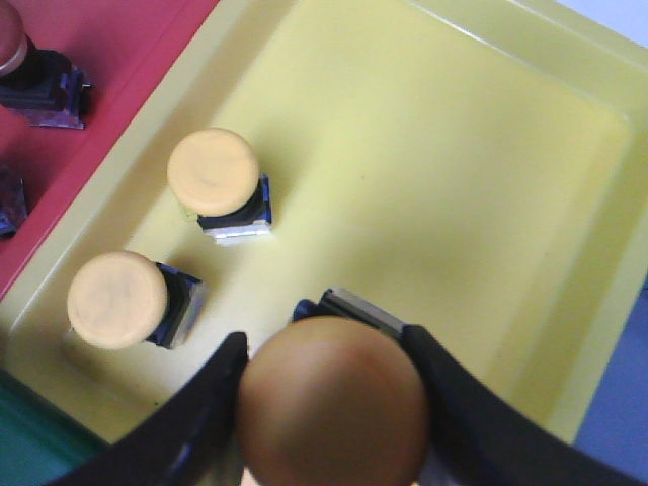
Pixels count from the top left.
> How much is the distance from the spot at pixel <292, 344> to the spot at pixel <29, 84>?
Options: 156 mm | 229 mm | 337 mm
229 mm
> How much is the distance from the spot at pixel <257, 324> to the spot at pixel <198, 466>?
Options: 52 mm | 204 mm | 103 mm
204 mm
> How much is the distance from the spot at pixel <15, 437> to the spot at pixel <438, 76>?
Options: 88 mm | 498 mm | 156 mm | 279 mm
279 mm
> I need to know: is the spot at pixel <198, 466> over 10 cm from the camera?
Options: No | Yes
No
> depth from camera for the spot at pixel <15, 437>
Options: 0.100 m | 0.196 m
0.196 m
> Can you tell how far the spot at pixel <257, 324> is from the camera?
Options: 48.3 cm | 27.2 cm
27.2 cm
